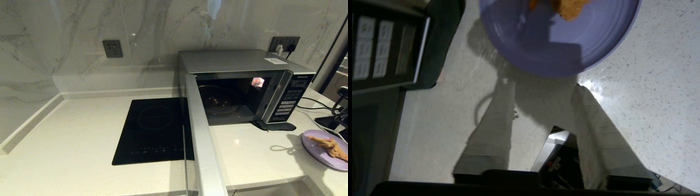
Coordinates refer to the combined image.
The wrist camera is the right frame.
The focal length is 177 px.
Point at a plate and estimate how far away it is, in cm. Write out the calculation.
Location: (542, 48)
Edges: (489, 38), (625, 38)
Span in pixels = 625 - 489 = 136 px
True span ~ 17.4 cm
Distance = focal length * true span / span in pixels = 177 * 17.4 / 136 = 22.6 cm
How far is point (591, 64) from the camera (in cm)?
22.9
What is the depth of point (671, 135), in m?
0.250
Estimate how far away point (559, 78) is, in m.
0.266
